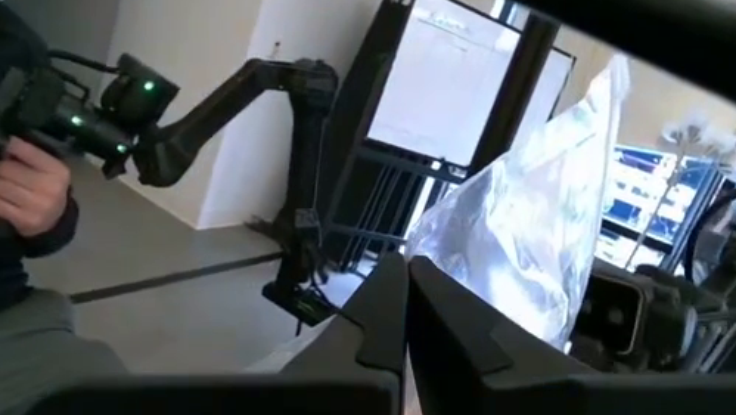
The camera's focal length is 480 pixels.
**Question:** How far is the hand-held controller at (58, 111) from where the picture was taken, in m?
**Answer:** 0.464

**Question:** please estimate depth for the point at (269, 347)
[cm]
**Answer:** 205.6

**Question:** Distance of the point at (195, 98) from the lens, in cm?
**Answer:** 281.8

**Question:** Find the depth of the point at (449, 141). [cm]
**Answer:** 308.4

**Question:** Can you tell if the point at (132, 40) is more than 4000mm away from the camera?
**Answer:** No.

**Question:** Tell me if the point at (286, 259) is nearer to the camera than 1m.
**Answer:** Yes.

